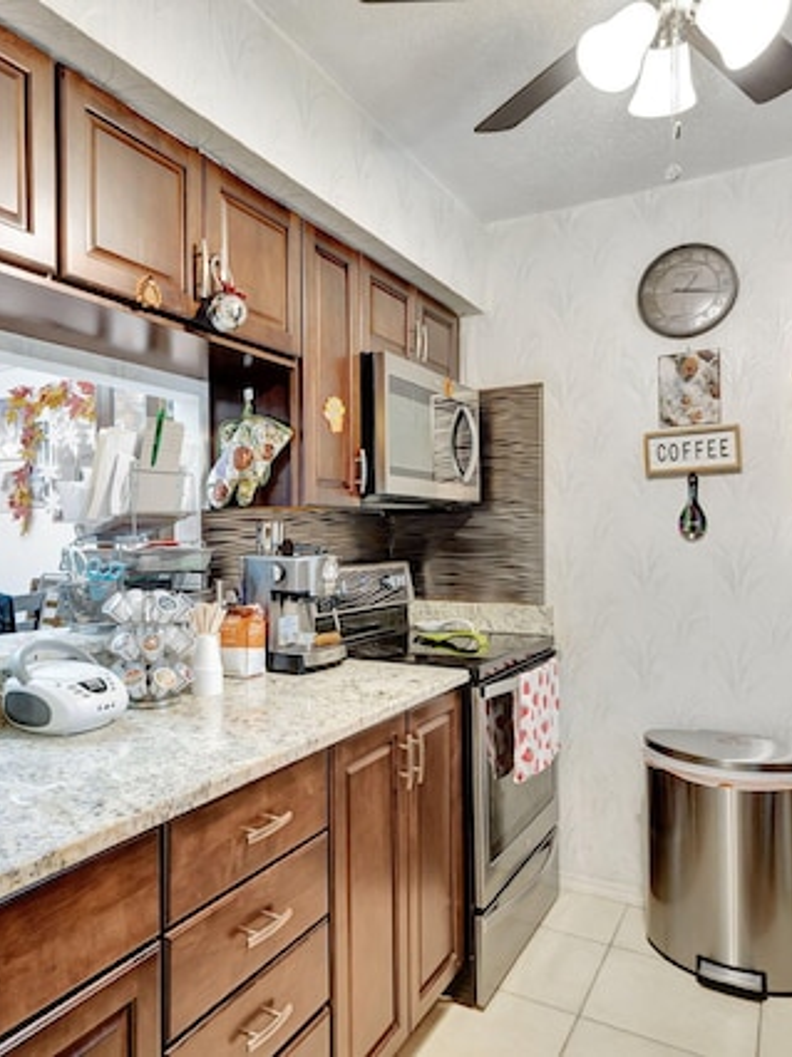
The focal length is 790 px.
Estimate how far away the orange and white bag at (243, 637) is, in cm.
206.2
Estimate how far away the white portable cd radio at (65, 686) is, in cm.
153.8
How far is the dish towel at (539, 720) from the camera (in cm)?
249.4
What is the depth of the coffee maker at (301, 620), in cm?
212.9
